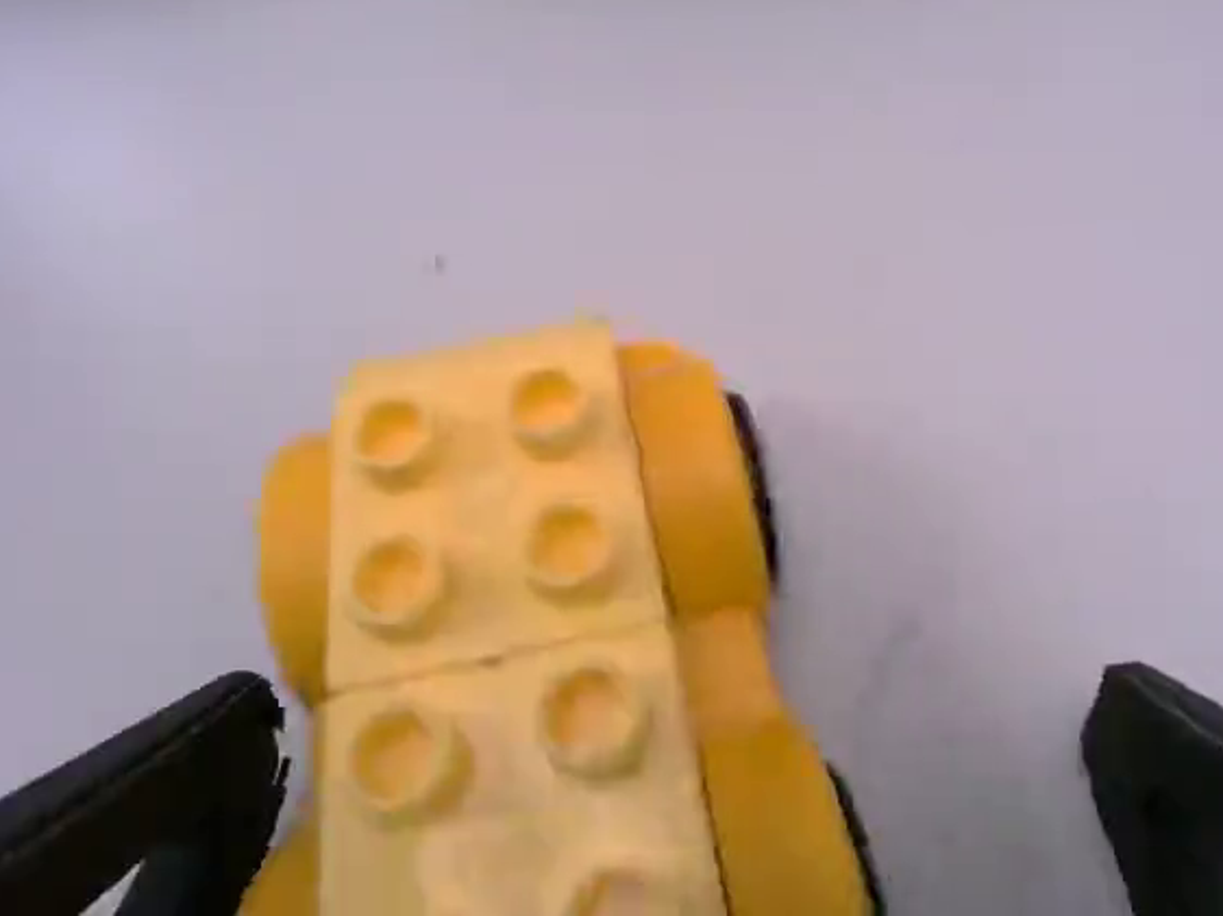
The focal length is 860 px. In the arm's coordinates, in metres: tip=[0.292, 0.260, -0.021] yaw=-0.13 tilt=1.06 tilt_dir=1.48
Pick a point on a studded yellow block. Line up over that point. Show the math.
Studded yellow block: at (521, 784)
Going straight down, the gripper lands at: (687, 716)
Error right in the image ≈ -0.012 m
Error up in the image ≈ -0.011 m
Image right, in the arm's axes = (cos(yaw), sin(yaw)) = (cos(-0.13), sin(-0.13)) = (0.992, -0.130)
Image up, in the arm's axes = (-sin(yaw), cos(yaw)) = (0.130, 0.992)
Move = error right · image right + error up · image up = -0.012 · (0.992, -0.130) + (-0.011) · (0.130, 0.992) = (-0.013, -0.009) m
Goal = tip + move = (0.292, 0.260) + (-0.013, -0.009) = (0.279, 0.251) m
Distance to move = √((-0.013)² + (-0.009)²) = 0.016 m
Lined up before moving (within 0.02 m)? 0.016 < 0.02, so yes
